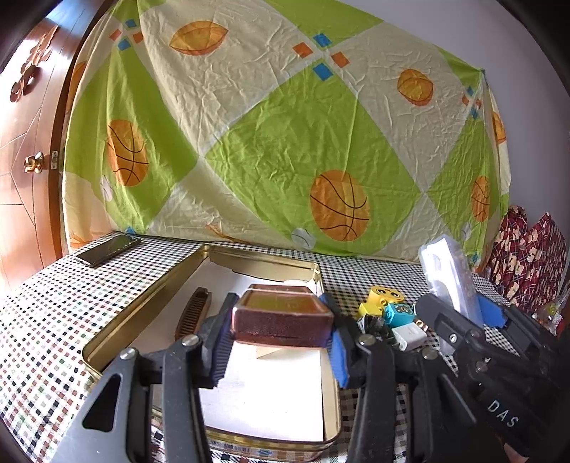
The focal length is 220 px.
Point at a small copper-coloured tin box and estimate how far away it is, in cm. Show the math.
Position in the image: (283, 319)
Edges: (232, 313), (334, 318)
Size in the image = sqrt((334 - 232)^2 + (318 - 313)^2) = 102 px
Actual size ≈ 4.2 cm
Distance from the camera = focal length * actual size / size in the image = 220 * 4.2 / 102 = 9.1 cm
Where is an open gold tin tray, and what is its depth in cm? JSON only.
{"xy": [143, 313], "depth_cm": 19.3}
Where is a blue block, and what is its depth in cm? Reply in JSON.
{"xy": [399, 313], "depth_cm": 26.2}
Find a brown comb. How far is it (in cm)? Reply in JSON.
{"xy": [194, 313], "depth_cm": 22.7}
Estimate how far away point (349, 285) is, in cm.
39.7
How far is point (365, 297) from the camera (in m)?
0.36
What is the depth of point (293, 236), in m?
0.51
